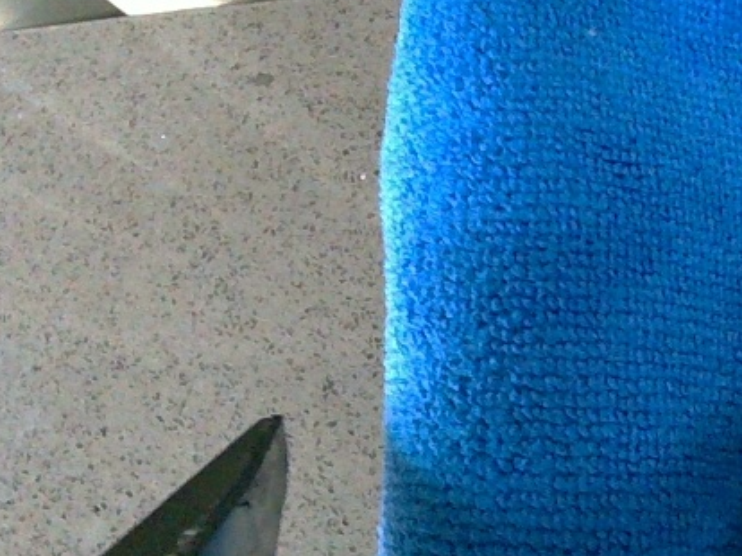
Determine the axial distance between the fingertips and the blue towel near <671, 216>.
Around 15 millimeters.
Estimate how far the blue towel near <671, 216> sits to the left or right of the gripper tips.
22 millimeters right.
